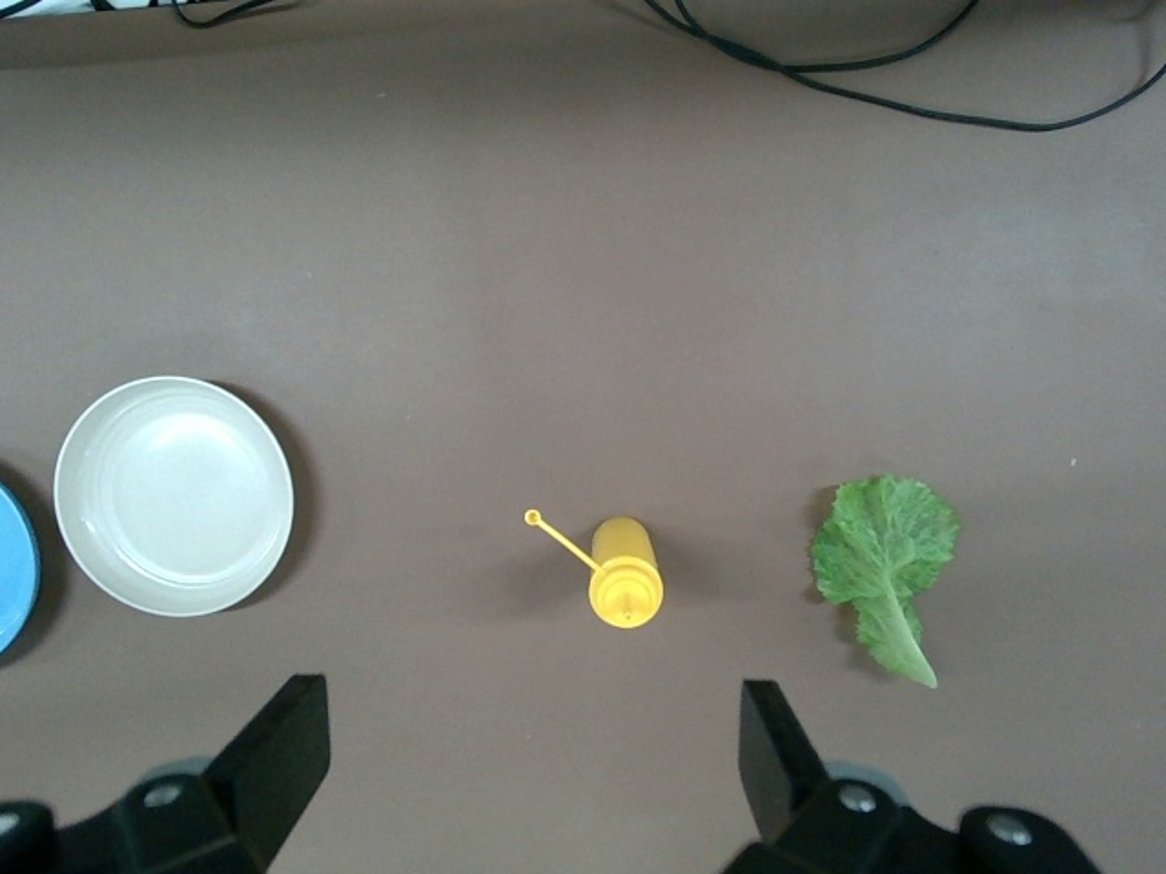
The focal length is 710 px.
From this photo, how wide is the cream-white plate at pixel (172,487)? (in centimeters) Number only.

19.3

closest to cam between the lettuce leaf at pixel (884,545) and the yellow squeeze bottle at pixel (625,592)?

yellow squeeze bottle

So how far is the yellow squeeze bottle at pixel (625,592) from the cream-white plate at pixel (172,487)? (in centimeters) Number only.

40.4

